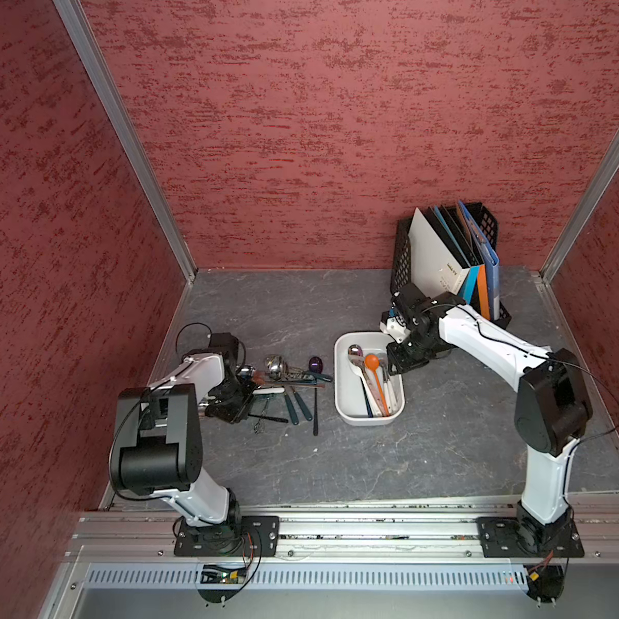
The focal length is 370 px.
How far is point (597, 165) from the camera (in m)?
0.975
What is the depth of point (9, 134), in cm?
60.4
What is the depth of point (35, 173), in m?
0.655
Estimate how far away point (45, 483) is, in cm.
68.4
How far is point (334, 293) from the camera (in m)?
1.176
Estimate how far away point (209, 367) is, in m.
0.639
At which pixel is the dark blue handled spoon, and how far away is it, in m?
(355, 351), 1.014 m
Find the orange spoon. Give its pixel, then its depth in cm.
(371, 361), 99.5 cm
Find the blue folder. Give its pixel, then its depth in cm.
(492, 262), 84.5 cm
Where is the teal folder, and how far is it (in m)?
(469, 273), 0.826 m
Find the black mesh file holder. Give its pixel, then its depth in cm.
(487, 216), 101.5 cm
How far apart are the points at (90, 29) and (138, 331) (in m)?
0.661
